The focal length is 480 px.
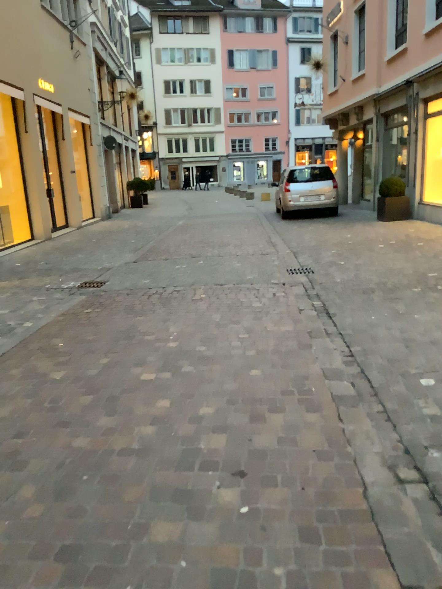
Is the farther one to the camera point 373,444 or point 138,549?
point 373,444

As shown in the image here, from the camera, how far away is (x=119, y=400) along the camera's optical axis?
9.74ft

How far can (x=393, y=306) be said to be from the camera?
4.68 meters

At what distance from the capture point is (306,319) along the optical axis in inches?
175

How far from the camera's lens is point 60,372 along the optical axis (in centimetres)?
348

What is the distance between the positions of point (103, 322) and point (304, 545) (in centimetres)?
330

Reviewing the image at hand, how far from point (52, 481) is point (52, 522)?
29cm

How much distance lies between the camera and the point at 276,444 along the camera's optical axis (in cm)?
240

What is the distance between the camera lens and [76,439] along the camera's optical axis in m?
2.53

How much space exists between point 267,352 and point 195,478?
5.39 feet

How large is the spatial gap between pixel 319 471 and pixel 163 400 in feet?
3.68

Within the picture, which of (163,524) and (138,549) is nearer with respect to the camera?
(138,549)

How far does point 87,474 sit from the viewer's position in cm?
221

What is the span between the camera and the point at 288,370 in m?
3.31

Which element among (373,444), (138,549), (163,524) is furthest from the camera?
(373,444)

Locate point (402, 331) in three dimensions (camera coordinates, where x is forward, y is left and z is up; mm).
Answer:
(3971, -1497, -355)

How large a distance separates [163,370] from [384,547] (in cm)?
199

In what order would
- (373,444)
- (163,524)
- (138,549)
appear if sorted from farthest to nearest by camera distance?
(373,444) → (163,524) → (138,549)

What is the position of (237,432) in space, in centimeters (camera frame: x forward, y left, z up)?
(253, -9, -75)

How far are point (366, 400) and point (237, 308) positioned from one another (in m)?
2.21

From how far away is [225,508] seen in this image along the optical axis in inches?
76.7

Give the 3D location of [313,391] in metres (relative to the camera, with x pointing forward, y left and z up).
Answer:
(2.98, -0.57, -0.63)
